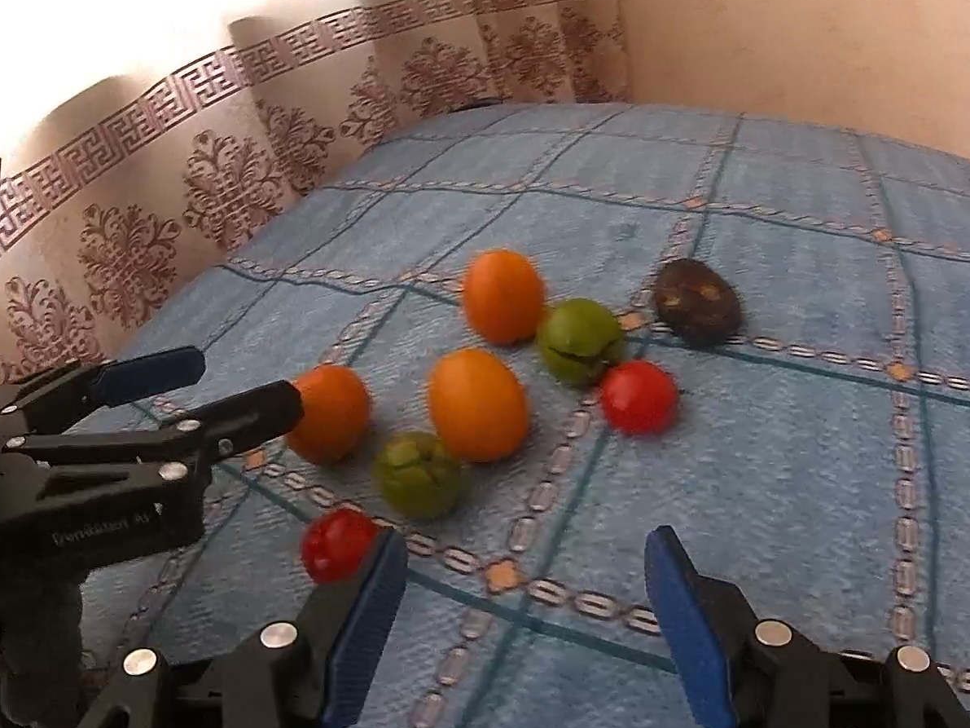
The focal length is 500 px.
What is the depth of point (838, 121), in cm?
80.3
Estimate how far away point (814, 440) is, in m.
0.159
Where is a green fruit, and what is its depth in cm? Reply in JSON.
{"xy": [578, 338], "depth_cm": 18.4}
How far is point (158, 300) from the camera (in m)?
0.408
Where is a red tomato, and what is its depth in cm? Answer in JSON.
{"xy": [334, 544], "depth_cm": 14.4}
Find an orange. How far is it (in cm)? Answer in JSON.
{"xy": [479, 412], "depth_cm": 16.8}
